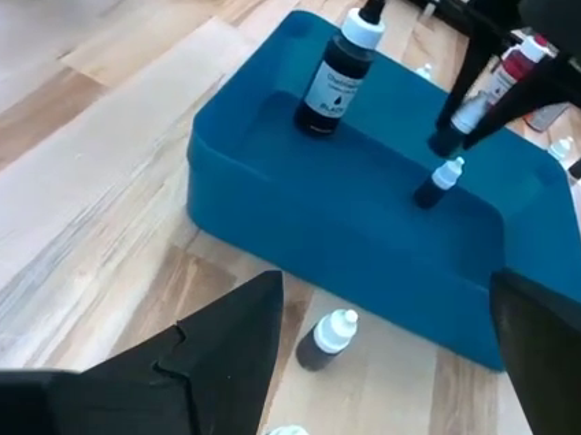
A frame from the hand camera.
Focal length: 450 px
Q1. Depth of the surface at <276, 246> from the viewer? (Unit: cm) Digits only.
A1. 25.7

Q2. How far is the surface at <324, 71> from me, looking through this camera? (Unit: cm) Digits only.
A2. 32.5

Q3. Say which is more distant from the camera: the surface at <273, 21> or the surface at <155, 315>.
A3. surface at <273, 21>

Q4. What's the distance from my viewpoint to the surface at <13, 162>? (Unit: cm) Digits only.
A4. 25.7

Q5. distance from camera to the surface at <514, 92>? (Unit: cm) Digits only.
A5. 24.8

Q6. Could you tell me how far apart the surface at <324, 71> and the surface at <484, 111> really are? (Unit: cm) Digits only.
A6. 12.0

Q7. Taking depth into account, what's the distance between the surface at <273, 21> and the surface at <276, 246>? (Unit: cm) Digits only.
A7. 29.2

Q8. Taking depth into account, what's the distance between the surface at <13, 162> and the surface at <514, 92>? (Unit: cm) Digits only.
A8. 28.4

